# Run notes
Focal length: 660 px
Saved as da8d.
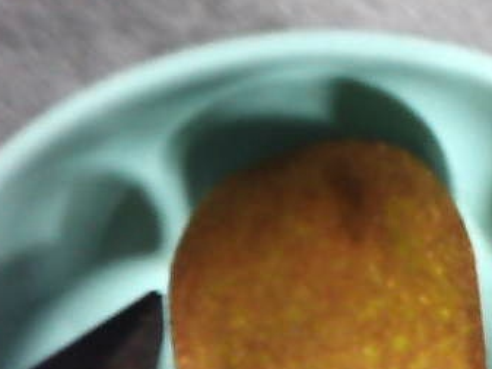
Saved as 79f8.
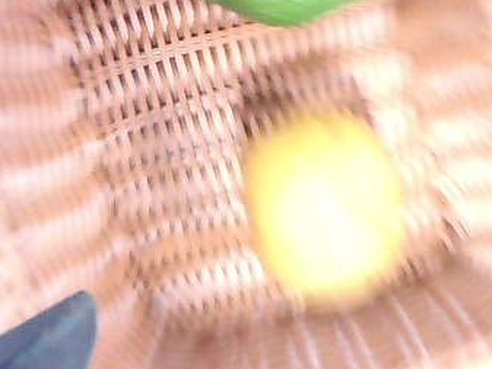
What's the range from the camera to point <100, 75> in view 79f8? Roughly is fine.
About 28cm.
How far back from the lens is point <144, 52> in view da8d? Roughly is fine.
About 13cm.
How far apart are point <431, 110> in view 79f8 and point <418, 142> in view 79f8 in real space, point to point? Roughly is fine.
About 2cm.
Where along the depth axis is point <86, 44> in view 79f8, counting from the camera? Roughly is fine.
About 28cm.
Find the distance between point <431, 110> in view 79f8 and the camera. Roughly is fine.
About 26cm.
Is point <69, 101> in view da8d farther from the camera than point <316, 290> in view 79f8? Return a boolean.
False
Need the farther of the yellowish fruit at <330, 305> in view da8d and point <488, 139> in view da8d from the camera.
Point <488, 139> in view da8d.
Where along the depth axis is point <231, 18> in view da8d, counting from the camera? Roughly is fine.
About 13cm.
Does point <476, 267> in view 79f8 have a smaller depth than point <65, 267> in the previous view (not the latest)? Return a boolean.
False
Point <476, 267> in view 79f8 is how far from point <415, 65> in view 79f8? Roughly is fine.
About 9cm.
